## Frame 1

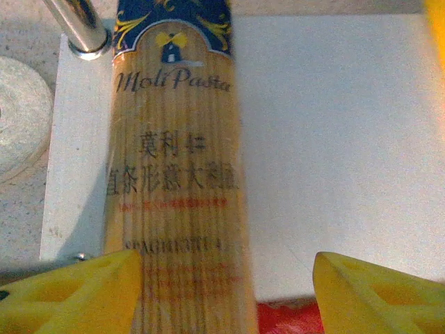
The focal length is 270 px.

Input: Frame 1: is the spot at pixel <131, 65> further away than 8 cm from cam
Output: Yes.
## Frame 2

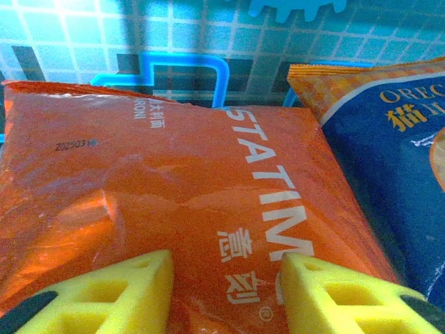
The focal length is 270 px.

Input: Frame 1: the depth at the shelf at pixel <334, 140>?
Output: In camera coordinates, the shelf at pixel <334, 140> has a depth of 18.0 cm.
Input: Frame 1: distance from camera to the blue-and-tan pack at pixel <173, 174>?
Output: Seen from the camera, the blue-and-tan pack at pixel <173, 174> lies at a depth of 13.7 cm.
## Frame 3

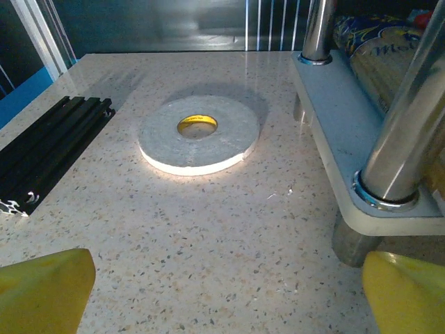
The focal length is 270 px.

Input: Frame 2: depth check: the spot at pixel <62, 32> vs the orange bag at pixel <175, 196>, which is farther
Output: Of the pair the spot at pixel <62, 32> and the orange bag at pixel <175, 196>, the one farther out is the spot at pixel <62, 32>.
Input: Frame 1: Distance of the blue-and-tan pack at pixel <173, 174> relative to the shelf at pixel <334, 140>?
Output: The shelf at pixel <334, 140> and the blue-and-tan pack at pixel <173, 174> sit about 11.0 cm from each other.
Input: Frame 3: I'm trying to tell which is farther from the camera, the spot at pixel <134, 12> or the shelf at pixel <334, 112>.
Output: Comparing how far the spot at pixel <134, 12> and the shelf at pixel <334, 112> are from the camera, the farther is the spot at pixel <134, 12>.
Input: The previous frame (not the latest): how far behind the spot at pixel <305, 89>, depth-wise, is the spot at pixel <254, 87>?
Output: Subtracting the depth of the spot at pixel <305, 89> from that of the spot at pixel <254, 87> gives 19.2 cm.
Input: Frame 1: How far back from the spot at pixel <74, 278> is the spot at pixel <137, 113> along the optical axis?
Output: Subtracting the depth of the spot at pixel <74, 278> from that of the spot at pixel <137, 113> gives 7.6 cm.
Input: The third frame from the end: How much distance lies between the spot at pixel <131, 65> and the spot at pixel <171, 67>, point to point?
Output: From the spot at pixel <131, 65> to the spot at pixel <171, 67> it is 2.3 cm.
